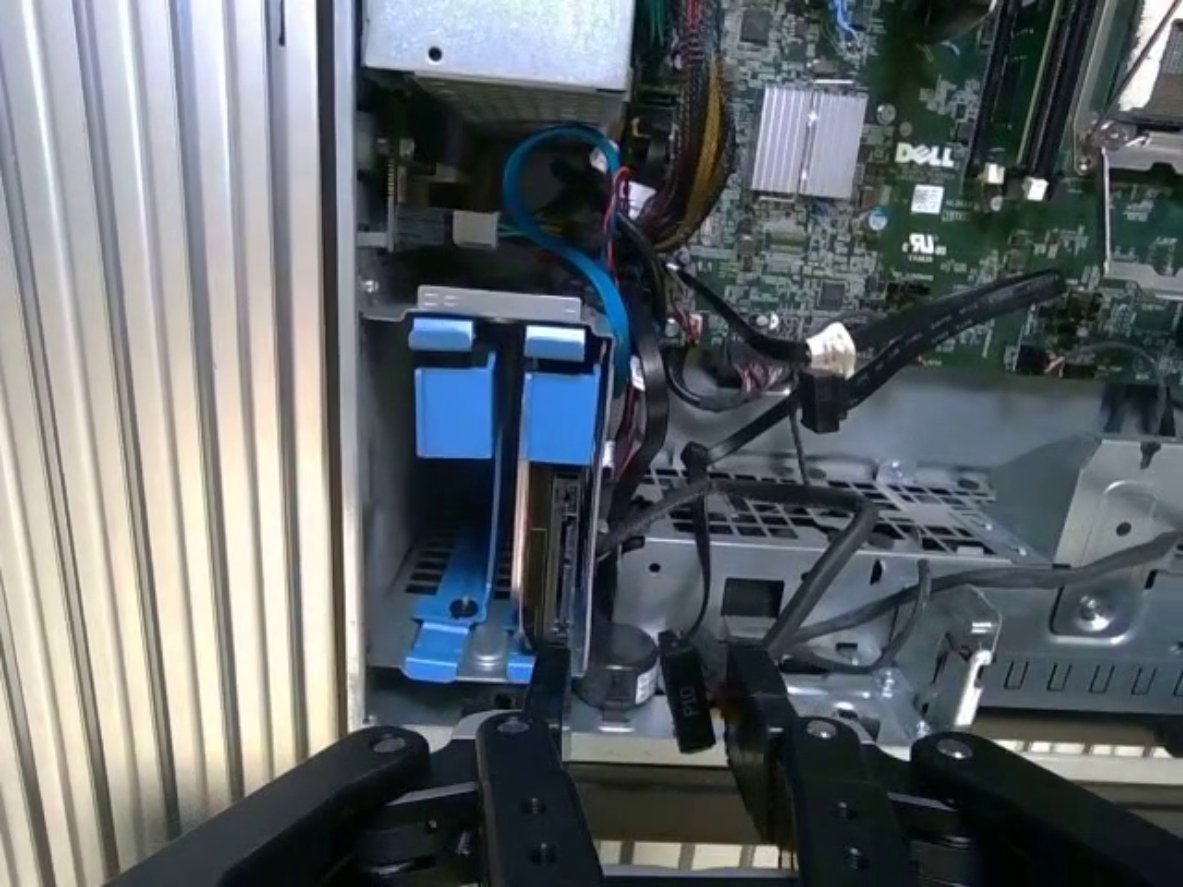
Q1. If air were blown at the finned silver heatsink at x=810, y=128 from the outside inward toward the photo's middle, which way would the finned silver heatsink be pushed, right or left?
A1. Left.

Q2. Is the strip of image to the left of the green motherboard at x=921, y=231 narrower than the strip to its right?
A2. No.

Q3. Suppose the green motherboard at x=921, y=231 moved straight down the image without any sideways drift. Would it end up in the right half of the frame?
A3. Yes.

